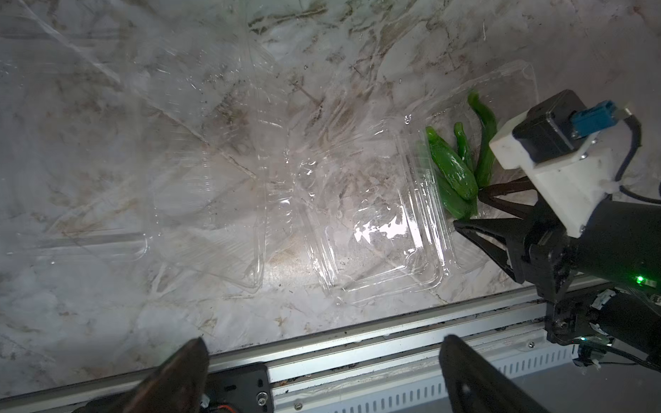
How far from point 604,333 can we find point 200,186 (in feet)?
1.955

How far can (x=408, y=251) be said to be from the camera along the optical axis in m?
0.301

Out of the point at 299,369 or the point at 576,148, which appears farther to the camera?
the point at 299,369

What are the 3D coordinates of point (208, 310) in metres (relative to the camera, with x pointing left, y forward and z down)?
(0.138, 0.264, 0.110)

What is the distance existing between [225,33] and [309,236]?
206 mm

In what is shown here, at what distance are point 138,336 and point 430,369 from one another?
0.368 m

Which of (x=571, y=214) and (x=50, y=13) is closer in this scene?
(x=571, y=214)

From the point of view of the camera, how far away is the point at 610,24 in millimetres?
307

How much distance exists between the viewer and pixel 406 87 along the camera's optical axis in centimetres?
27.0

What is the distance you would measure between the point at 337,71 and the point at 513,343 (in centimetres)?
42.8

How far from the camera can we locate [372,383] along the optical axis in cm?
31.7

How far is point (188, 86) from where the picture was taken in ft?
0.751

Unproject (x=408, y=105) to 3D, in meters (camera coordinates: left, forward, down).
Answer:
(-0.088, 0.273, -0.106)

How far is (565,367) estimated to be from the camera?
386mm

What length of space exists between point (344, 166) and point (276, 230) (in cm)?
10.2

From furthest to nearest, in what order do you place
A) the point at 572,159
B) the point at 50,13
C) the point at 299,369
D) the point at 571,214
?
the point at 299,369 → the point at 50,13 → the point at 571,214 → the point at 572,159

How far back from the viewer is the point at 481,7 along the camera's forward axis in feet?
0.895

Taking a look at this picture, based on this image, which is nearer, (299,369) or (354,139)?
(354,139)

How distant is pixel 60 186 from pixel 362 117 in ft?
0.992

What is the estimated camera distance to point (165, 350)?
261mm

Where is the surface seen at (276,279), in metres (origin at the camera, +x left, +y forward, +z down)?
(0.063, 0.273, 0.080)

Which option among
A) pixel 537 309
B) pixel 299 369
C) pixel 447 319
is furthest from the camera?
pixel 537 309

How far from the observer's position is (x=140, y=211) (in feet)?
0.775
